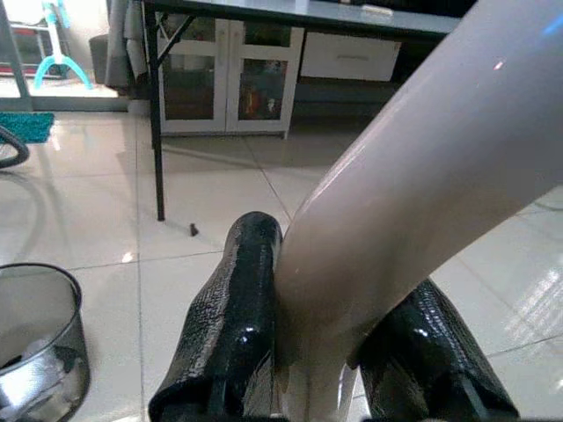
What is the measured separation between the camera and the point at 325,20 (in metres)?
0.95

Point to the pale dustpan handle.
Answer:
(397, 202)

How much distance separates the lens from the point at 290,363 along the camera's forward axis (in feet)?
0.24

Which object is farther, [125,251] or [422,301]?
[125,251]

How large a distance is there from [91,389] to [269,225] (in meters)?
0.85

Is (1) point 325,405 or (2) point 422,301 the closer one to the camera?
(2) point 422,301

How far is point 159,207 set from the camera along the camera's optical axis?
1169 mm

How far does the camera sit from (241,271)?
6.3 centimetres

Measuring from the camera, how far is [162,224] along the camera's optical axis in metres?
1.18

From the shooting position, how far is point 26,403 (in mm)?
587

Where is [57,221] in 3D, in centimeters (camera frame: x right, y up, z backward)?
(-71.2, -3.8, -113.8)

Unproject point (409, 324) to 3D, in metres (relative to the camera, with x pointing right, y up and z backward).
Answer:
(0.021, -0.019, -0.057)

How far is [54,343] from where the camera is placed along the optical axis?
0.56 meters

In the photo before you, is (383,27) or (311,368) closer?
(311,368)

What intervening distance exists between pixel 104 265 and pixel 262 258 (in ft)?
3.54

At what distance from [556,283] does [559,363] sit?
1.136ft

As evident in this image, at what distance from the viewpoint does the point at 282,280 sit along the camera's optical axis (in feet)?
0.21

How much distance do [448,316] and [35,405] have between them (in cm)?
76.5
